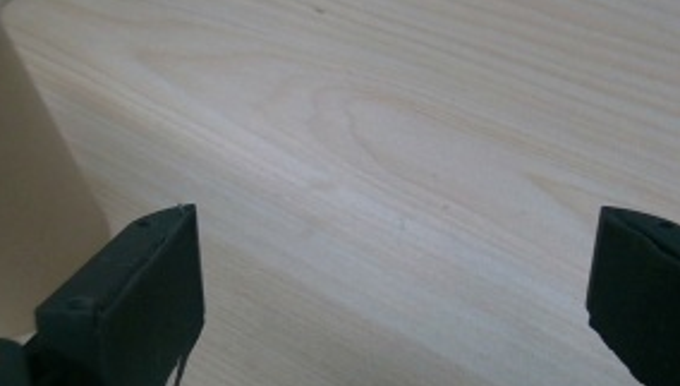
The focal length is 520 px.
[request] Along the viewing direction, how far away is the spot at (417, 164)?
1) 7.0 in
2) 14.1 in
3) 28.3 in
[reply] 1
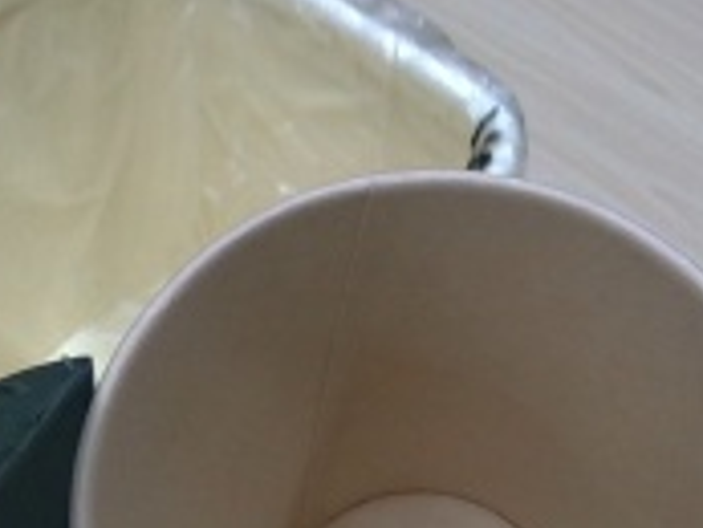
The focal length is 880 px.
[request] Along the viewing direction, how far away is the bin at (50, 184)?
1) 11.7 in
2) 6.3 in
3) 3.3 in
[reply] 1
